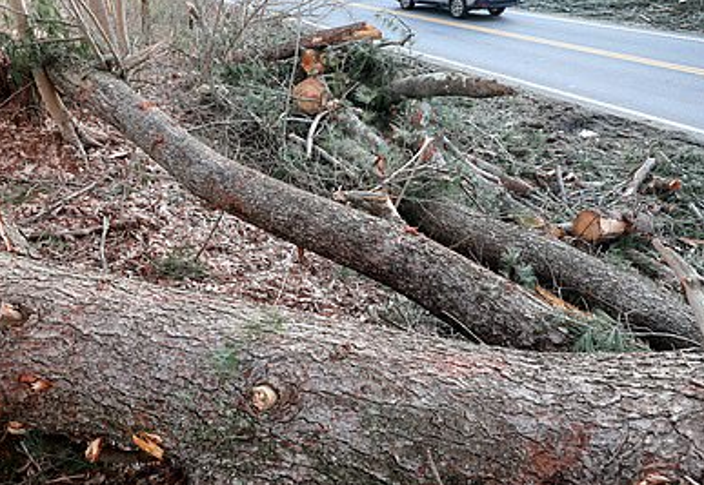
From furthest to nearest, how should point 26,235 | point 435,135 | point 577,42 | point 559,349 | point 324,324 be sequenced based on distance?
point 577,42
point 435,135
point 26,235
point 559,349
point 324,324

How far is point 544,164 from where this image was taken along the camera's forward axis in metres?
6.27

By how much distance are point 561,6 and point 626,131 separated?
10864mm

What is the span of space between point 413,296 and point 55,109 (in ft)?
12.5

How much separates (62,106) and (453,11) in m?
12.0

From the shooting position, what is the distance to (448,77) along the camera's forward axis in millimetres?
5724

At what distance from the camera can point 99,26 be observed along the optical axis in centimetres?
476

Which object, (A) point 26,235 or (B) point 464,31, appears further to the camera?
(B) point 464,31

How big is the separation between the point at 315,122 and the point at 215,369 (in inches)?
147

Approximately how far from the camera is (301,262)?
4.06 metres

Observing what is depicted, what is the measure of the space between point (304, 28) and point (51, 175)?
4.18 metres

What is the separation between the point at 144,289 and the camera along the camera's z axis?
7.36 feet

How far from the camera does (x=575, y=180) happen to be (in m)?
5.93

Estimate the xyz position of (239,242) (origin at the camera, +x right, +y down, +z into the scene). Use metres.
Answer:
(-0.90, 0.00, 4.15)

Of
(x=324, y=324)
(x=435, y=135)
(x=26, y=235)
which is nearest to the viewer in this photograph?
(x=324, y=324)

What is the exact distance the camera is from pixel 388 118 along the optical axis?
642cm

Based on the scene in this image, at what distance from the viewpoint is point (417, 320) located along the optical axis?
3.53 metres

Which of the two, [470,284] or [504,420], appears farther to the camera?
[470,284]

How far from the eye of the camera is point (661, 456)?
155 cm

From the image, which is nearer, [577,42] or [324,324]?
[324,324]

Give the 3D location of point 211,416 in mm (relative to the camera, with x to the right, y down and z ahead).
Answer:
(-485, 598, 1807)

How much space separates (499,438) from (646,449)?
1.24 feet

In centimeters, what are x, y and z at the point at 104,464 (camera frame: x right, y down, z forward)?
(-95, 85, 198)
